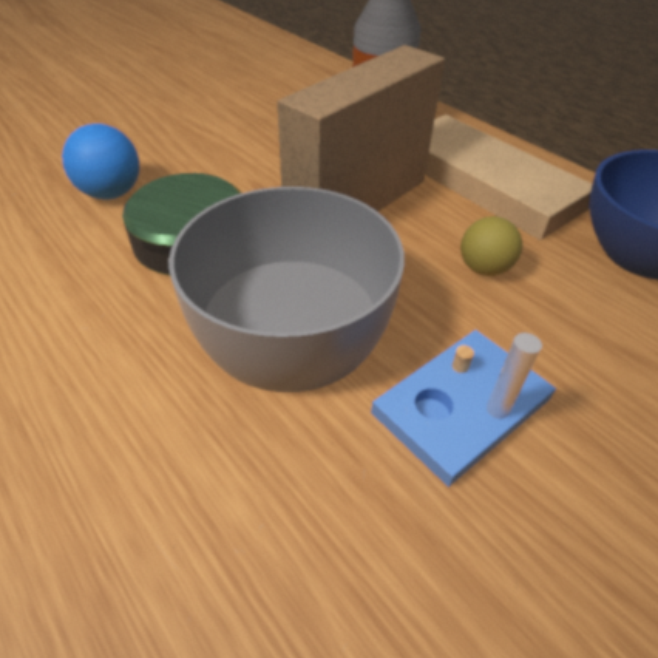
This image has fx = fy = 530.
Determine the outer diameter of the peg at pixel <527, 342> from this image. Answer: approximately 0.012 m
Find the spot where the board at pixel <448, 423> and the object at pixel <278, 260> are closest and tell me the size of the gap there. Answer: approximately 0.023 m
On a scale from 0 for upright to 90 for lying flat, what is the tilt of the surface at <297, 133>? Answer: approximately 0 degrees
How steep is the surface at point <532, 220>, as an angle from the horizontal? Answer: approximately 90 degrees
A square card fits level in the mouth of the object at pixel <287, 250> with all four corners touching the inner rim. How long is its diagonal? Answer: approximately 0.124 m
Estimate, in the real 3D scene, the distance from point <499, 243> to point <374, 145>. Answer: approximately 0.109 m
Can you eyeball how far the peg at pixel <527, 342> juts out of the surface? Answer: approximately 0.053 m
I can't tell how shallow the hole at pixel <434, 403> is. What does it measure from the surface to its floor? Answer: approximately 0.010 m
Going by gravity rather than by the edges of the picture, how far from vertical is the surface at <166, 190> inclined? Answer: approximately 90 degrees
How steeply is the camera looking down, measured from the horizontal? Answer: approximately 47 degrees
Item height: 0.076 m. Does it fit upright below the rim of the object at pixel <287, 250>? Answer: no
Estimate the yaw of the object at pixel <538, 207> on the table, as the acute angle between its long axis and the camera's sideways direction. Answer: approximately 50 degrees
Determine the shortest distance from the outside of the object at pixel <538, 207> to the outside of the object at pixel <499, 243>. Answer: approximately 0.038 m
